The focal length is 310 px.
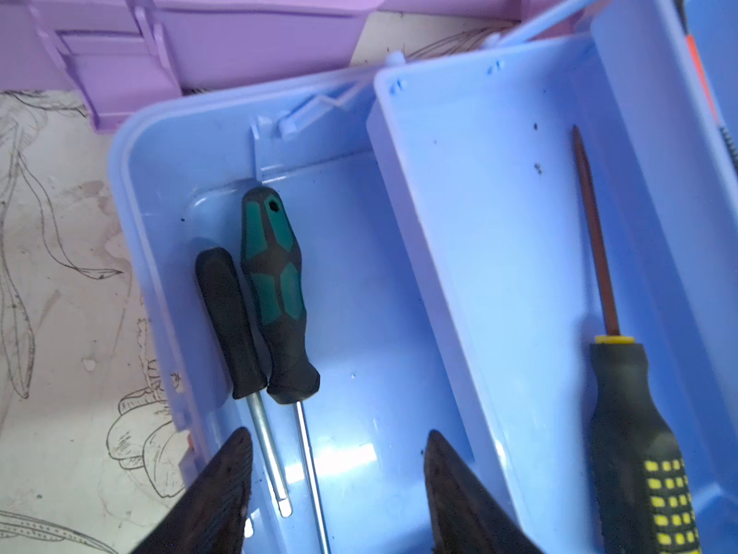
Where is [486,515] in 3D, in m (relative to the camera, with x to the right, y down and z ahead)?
(0.023, 0.045, 0.066)

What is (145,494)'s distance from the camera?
15.5cm

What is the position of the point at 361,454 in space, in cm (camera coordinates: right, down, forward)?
(-0.6, 10.0, 19.0)

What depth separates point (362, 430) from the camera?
191 millimetres

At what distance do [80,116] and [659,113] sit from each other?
27.8cm

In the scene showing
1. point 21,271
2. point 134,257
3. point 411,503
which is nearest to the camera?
point 134,257

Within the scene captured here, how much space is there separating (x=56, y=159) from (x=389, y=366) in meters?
0.220

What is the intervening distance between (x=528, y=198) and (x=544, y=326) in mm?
54

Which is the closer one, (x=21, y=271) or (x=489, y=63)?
(x=489, y=63)

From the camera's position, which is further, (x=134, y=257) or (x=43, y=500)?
(x=43, y=500)

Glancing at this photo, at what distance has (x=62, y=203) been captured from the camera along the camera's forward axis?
153 millimetres

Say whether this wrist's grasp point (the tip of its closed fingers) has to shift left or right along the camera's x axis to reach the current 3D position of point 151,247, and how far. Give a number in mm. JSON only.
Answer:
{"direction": "left", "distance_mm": 69}

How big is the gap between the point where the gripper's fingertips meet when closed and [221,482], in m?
0.036

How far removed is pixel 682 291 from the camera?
0.148 meters

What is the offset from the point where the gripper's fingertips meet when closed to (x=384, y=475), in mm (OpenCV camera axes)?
(18, 65, 98)

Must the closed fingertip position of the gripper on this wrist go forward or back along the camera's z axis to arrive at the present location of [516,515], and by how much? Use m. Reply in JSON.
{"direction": "forward", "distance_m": 0.021}

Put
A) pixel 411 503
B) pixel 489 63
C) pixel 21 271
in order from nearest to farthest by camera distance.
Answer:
1. pixel 489 63
2. pixel 21 271
3. pixel 411 503

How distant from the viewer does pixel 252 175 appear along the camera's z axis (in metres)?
0.171

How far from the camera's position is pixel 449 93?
132 mm

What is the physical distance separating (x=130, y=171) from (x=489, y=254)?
0.143 metres

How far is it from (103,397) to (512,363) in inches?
7.97

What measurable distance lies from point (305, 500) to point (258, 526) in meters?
0.027

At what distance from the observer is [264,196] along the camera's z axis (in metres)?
0.156

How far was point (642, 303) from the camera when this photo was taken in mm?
160

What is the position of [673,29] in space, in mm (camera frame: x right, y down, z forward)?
(109, -83, 121)

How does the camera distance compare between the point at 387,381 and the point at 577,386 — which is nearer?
the point at 577,386

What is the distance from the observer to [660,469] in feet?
0.443
